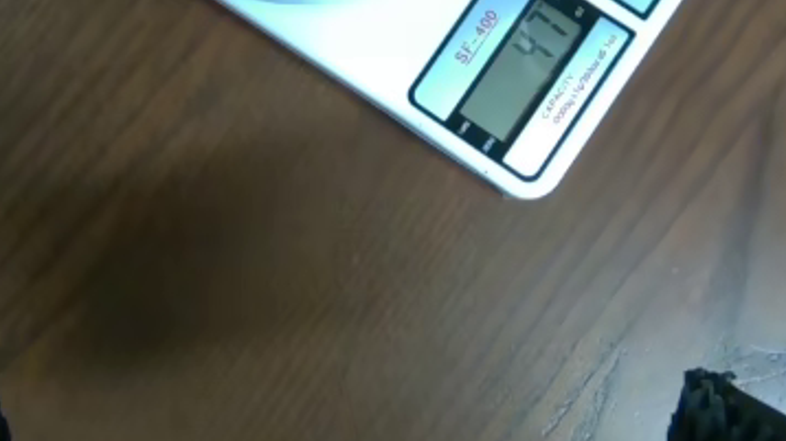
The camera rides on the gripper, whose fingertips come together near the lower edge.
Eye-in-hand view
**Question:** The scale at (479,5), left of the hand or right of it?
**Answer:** right

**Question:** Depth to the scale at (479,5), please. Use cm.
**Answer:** ~25.8 centimeters

